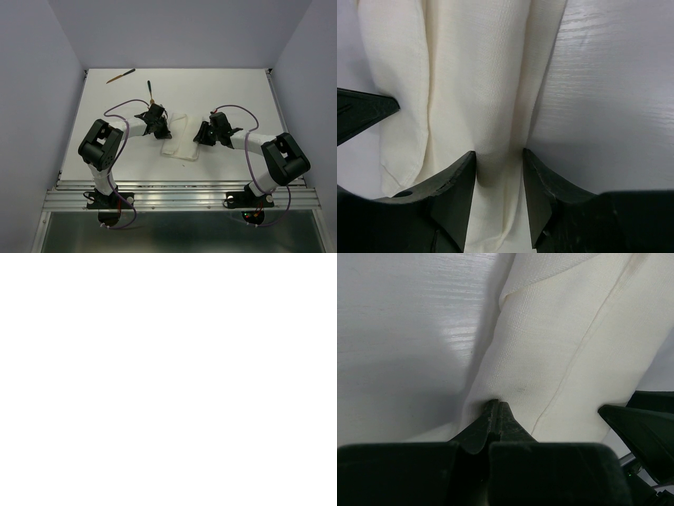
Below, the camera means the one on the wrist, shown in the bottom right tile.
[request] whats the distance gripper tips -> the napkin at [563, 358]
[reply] 2.4 in
